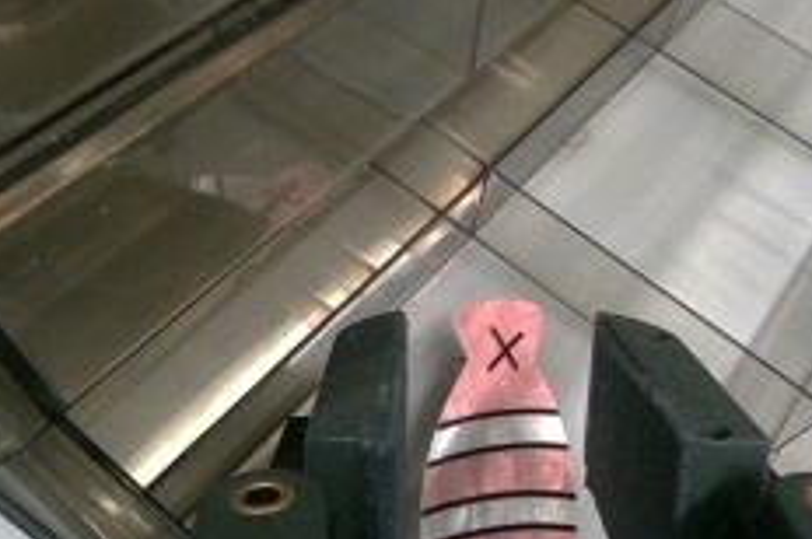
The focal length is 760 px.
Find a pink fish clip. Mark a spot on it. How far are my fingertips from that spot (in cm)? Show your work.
Where the fingertips would meet: pixel (499, 379), depth: about 11.4 cm
Pink fish clip: pixel (498, 530), depth: about 9.4 cm
Forward = object depth - fingertip depth = 9.4 - 11.4 = -2.0 cm
Right of the fingertips: about -0.2 cm
Down from the fingertips: about 1.7 cm
Total distance = sqrt(forward^2 + right^2 + down^2) = sqrt((-2.0)^2 + (-0.2)^2 + 1.7^2) = 2.6 cm
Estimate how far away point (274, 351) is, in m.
0.126
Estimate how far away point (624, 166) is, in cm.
15.6
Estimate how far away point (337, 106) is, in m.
0.087
